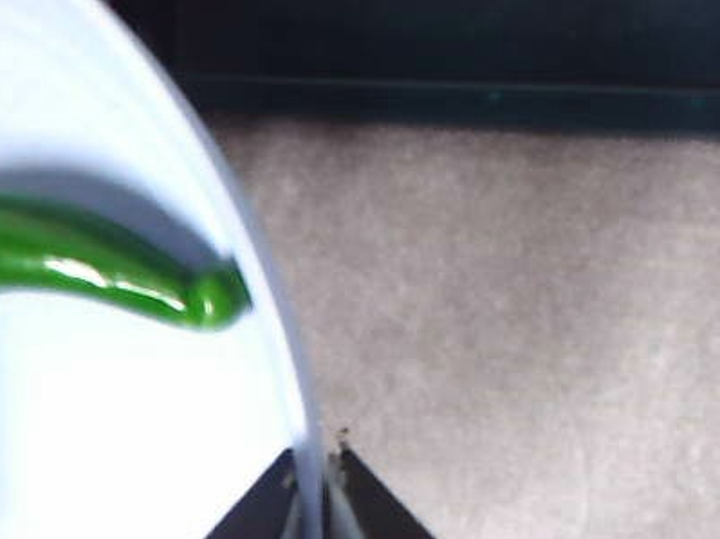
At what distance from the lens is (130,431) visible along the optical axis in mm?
161

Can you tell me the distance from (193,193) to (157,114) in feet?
0.088

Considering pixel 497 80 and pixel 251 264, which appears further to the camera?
pixel 497 80

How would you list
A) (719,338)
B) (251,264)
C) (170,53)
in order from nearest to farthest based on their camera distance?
(251,264) → (719,338) → (170,53)

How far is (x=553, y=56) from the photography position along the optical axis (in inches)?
8.50

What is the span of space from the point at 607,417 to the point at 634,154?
68 mm

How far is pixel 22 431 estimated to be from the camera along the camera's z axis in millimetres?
174

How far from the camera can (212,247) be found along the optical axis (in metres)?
0.138

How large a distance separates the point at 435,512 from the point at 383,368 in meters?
0.045

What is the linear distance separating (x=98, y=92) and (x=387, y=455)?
14.4cm

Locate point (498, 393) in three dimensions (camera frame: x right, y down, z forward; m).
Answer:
(0.039, 0.035, 0.228)

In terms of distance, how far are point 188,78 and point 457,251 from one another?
0.103 meters

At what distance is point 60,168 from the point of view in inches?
5.94

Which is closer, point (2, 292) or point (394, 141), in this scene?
point (2, 292)

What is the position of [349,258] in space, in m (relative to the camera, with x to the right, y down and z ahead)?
(-0.003, -0.003, 0.244)

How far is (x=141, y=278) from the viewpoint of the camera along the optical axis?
136 mm

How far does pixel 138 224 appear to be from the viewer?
0.146 meters

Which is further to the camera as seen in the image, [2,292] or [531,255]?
[531,255]

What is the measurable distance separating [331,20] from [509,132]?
62 millimetres

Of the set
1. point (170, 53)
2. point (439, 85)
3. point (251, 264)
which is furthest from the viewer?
point (170, 53)

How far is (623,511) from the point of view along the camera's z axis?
0.709ft

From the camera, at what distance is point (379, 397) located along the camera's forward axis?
24.2 cm

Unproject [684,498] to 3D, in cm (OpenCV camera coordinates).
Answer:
(8.3, 5.9, 21.0)
